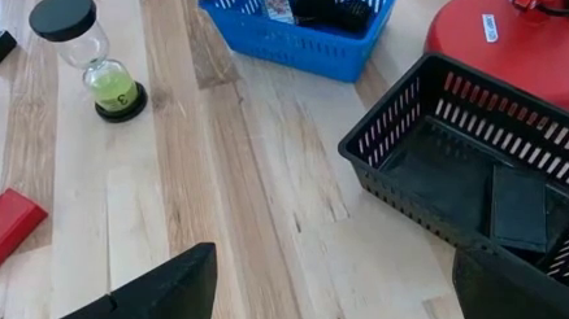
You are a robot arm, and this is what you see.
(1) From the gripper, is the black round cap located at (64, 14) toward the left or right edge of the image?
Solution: left
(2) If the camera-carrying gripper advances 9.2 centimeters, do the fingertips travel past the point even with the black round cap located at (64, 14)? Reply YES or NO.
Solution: NO
